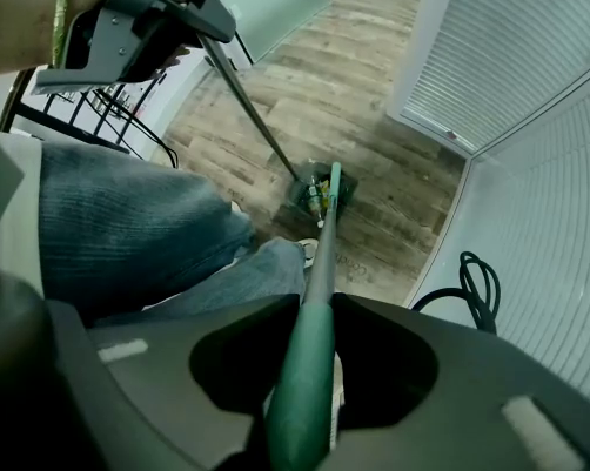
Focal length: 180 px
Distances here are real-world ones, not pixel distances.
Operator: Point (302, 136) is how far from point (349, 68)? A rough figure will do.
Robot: 0.52 m
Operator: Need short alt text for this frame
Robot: Gripper holding a green pole over a wood-look floor
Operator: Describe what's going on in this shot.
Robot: A gripper holds a green and grey pole over a wood-look floor, pointing towards a dark dustpan-like tray with some litter in it. A person in blue jeans stands on the left, with another gripper-like tool on a thin pole at the top. There are pale ribbed panels on the right and black cables on both sides.
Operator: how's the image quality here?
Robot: Dim, a bit soft, greenish tint
